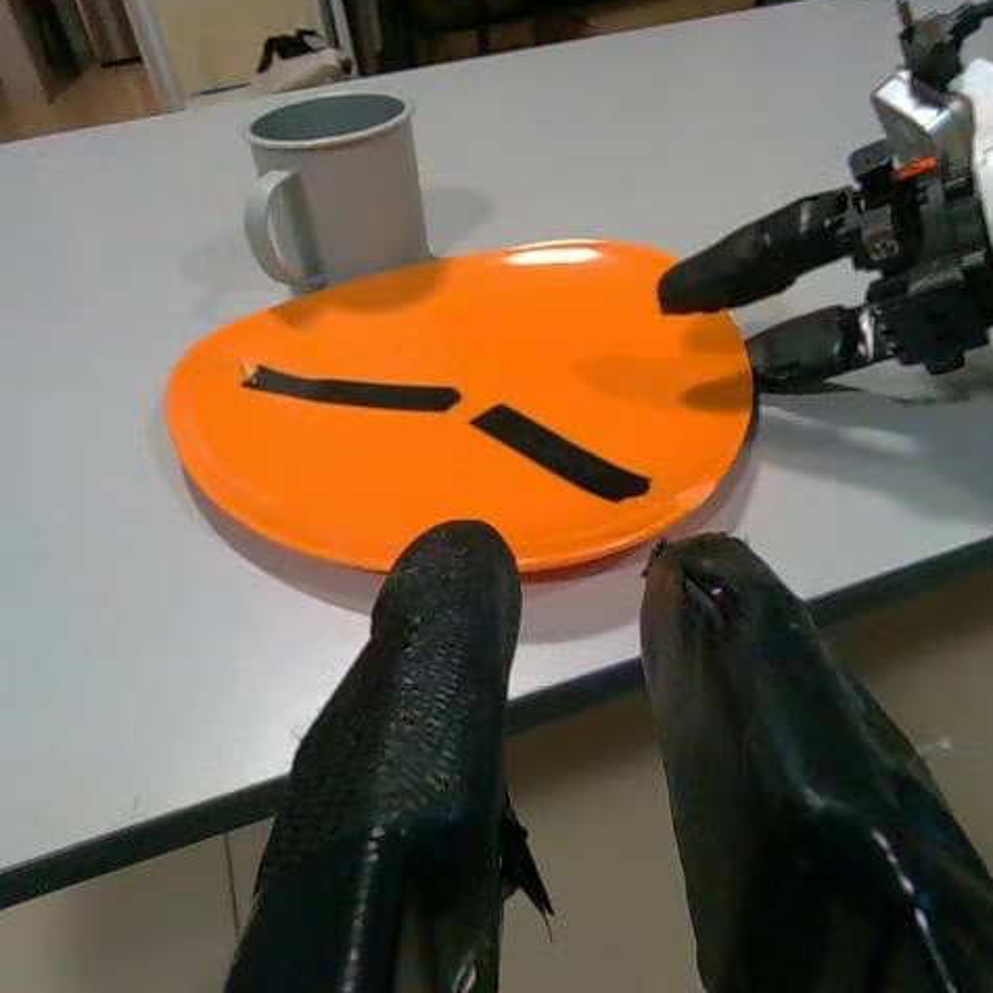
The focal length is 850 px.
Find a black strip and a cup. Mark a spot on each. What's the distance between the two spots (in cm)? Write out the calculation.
Black strip: pixel (504, 423), depth ~ 33.7 cm
Cup: pixel (337, 197), depth ~ 39.5 cm
Offset in the image plane ~ 13.5 cm
Depth offset = 39.5 - 33.7 = 5.8 cm
Distance = sqrt(offset in the image plane**2 + depth offset**2) = sqrt(13.5**2 + 5.8**2) = 14.7 cm
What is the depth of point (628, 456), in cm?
31.3
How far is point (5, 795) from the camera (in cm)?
23.6
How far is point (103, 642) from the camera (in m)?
0.274
